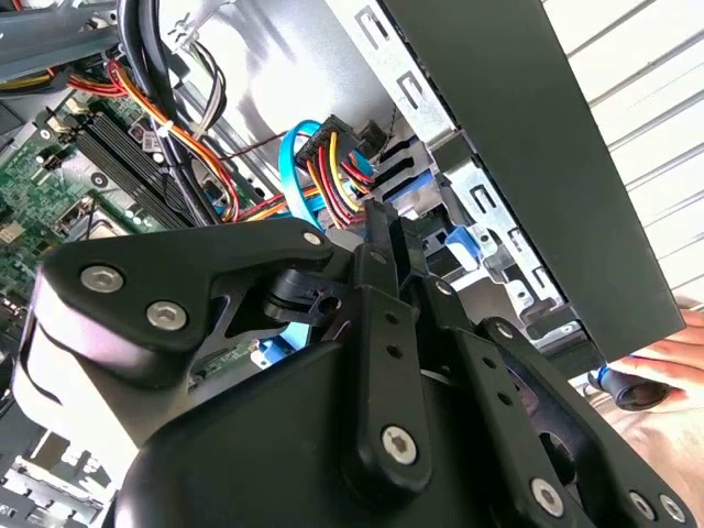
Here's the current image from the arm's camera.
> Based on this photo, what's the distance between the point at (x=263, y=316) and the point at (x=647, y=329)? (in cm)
16.5
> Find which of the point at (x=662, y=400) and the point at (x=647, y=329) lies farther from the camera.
point at (x=662, y=400)
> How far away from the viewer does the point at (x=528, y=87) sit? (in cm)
13.2
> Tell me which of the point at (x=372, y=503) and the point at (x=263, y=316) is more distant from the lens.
point at (x=263, y=316)
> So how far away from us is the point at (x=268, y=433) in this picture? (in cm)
6.3
